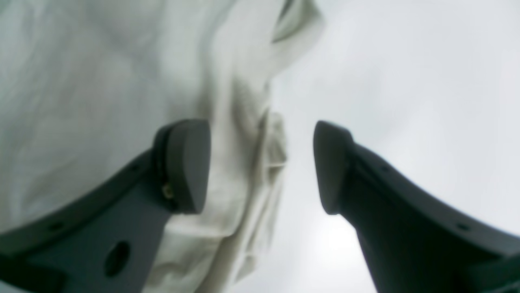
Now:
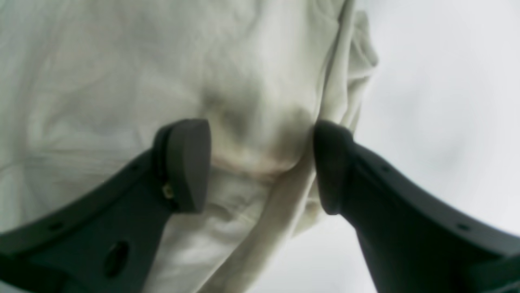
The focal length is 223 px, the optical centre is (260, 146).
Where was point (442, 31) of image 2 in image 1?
[343, 119]
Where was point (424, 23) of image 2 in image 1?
[330, 114]
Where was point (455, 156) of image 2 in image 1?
hidden
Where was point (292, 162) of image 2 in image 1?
[230, 231]
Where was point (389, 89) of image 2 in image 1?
[308, 161]
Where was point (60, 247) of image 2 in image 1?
on the gripper
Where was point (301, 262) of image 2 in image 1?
out of view
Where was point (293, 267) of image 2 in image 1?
out of view
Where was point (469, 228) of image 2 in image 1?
on the gripper
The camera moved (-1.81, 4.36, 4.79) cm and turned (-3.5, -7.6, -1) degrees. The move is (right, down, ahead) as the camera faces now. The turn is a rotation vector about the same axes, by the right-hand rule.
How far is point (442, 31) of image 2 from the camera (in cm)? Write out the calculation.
Same point in image 1: (343, 119)
Lens distortion: small
With the camera's turn undone = (343, 119) rotated by (3.5, 7.6, 1) degrees = (380, 105)
Disparity in y = 105 − 31 = 74 px
Pixels from centre = 105 − 146 = -41 px
Depth = (focal length × move down − pixels from centre × move ahead) ÷ disparity = (223 × 4.36 − (-41) × 4.79) ÷ 74 = (972.28 − (-196.39)) ÷ 74 = 1168.67 ÷ 74 = 15.8 cm
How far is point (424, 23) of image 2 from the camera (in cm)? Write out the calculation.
Same point in image 1: (330, 114)
Lens distortion: small
With the camera's turn undone = (330, 114) rotated by (3.5, 7.6, 1) degrees = (366, 99)
Disparity in y = 99 − 23 = 76 px
Pixels from centre = 99 − 146 = -47 px
Depth = (focal length × move down − pixels from centre × move ahead) ÷ disparity = (223 × 4.36 − (-47) × 4.79) ÷ 76 = (972.28 − (-225.13)) ÷ 76 = 1197.41 ÷ 76 = 15.8 cm
